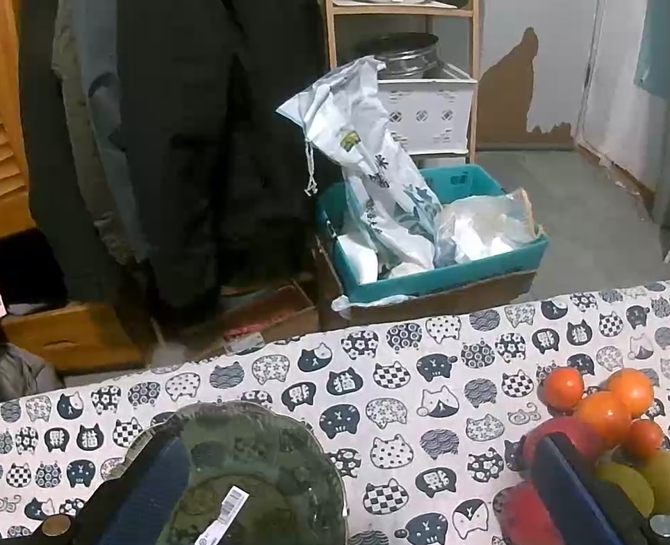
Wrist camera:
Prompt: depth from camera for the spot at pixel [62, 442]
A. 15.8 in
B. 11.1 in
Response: A.

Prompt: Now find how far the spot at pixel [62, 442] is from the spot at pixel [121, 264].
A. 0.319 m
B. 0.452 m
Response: A.

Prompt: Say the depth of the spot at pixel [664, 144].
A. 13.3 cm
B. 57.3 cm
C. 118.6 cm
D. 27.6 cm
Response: C.

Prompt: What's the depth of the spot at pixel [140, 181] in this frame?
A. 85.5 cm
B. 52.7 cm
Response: B.

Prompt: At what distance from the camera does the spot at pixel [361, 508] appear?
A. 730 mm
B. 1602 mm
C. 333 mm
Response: C.

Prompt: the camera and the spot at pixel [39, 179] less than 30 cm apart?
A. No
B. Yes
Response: A.

